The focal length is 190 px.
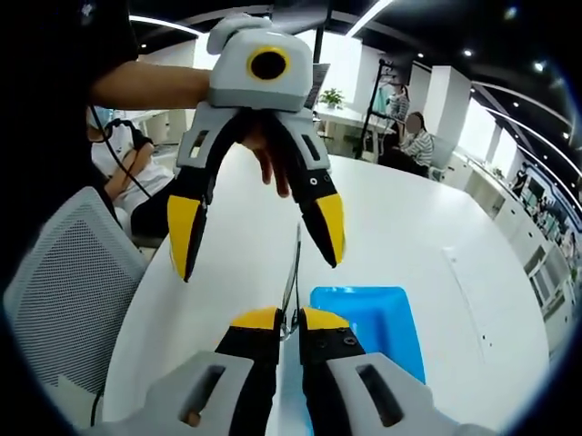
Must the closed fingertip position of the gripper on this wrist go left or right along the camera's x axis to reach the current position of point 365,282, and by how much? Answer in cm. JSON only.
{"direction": "right", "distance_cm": 10.8}

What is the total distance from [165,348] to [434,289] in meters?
0.422

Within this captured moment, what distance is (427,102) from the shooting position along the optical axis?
270.4 centimetres

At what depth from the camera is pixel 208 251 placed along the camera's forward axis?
280 millimetres

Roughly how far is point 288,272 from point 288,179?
15.8 cm

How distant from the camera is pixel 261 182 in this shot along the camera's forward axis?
0.460 meters

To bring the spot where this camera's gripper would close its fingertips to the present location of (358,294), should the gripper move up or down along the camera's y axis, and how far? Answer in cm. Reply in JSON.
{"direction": "down", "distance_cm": 2.2}

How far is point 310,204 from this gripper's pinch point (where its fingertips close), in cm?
7.5

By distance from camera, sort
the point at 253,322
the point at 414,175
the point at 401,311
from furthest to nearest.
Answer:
1. the point at 414,175
2. the point at 401,311
3. the point at 253,322

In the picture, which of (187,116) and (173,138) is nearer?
(187,116)

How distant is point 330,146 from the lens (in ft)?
9.186

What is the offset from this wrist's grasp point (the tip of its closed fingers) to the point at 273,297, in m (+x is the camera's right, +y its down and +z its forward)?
(-0.028, 0.036, 0.111)

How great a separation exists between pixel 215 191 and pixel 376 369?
16.94 inches

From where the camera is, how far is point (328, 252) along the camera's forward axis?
131 mm

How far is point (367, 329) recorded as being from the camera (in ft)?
0.684

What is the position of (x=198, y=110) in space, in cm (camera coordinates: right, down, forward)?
(-7.3, -8.8, 11.9)

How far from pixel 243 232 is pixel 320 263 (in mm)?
138

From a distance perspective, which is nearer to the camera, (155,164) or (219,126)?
(219,126)

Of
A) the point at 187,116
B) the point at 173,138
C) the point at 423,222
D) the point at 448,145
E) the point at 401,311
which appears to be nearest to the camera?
the point at 401,311

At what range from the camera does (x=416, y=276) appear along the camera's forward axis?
0.284 metres

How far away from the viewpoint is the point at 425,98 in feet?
8.900

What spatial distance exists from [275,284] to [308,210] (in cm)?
15.4

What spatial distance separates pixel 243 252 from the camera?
0.947 feet

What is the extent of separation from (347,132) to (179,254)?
281.9 centimetres

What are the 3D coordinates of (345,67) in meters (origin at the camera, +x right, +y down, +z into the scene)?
(1.091, -3.179, 2.882)

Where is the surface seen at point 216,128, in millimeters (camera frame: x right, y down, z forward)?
(-54, -68, 119)
